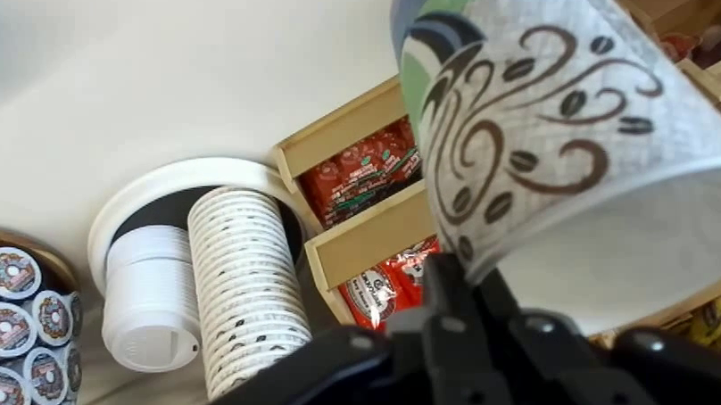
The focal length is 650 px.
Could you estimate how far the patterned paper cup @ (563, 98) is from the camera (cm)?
14.2 cm.
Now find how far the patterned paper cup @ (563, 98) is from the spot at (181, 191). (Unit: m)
0.492 m.
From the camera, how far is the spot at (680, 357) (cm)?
11.6 cm.
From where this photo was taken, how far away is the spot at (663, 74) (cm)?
14.3 cm.
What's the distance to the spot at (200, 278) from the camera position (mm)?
556 mm.
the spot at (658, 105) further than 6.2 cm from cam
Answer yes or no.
Yes.
